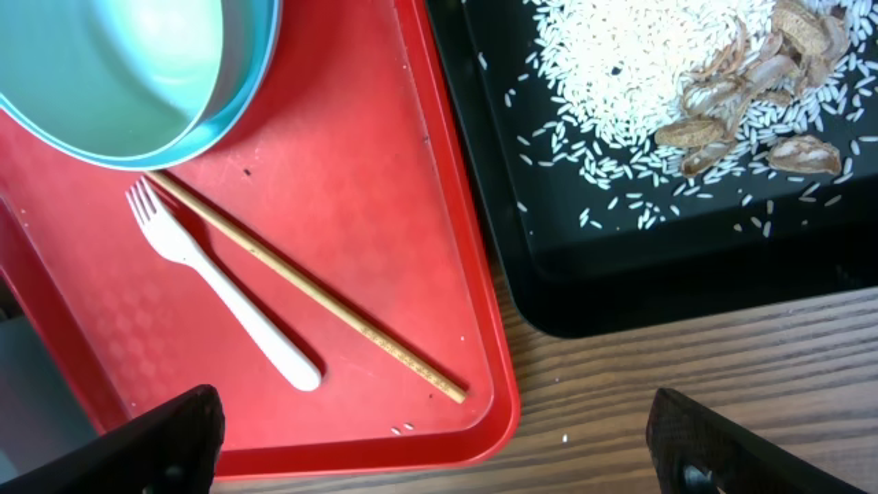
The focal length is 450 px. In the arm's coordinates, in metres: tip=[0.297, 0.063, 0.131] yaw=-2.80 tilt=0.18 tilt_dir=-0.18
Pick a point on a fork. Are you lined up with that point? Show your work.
Fork: at (166, 233)
Spot straight below the gripper: (477, 233)
Error right in the image: about -0.174 m
Error up in the image: about -0.011 m
Image right, in the arm's axes = (cos(yaw), sin(yaw)) = (cos(-2.80), sin(-2.80)) = (-0.942, -0.335)
Image up, in the arm's axes = (-sin(yaw), cos(yaw)) = (0.335, -0.942)
Move = error right * image right + error up * image up = -0.174 * (-0.942, -0.335) + (-0.011) * (0.335, -0.942) = (0.160, 0.069) m
Target = tip + move = (0.297, 0.063) + (0.160, 0.069) = (0.457, 0.132) m
Distance to move = sqrt(0.160^2 + 0.069^2) = 0.174 m
Lined up (within 0.02 m)? 0.174 >= 0.02, so no
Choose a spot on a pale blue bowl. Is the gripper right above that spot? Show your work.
Pale blue bowl: at (132, 74)
Spot straight below the gripper: (477, 233)
Error right in the image: about -0.177 m
Error up in the image: about 0.072 m
Image right, in the arm's axes = (cos(yaw), sin(yaw)) = (cos(-2.80), sin(-2.80)) = (-0.942, -0.335)
Image up, in the arm's axes = (-sin(yaw), cos(yaw)) = (0.335, -0.942)
Move = error right * image right + error up * image up = -0.177 * (-0.942, -0.335) + 0.072 * (0.335, -0.942) = (0.191, -0.009) m
Target = tip + move = (0.297, 0.063) + (0.191, -0.009) = (0.488, 0.054) m
Distance to move = sqrt(0.191^2 + (-0.009)^2) = 0.191 m
Lined up (within 0.02 m)? 0.191 >= 0.02, so no
